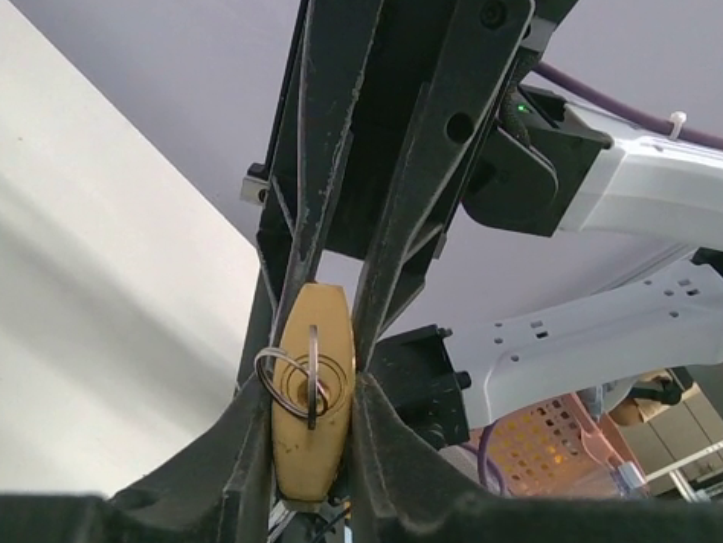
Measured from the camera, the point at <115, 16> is 597 mm away.
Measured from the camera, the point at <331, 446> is 118 mm away.
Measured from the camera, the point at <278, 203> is 213 mm away.
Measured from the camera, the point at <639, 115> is 354 mm away.
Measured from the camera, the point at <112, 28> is 602 mm away.
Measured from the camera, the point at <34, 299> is 345 mm away.
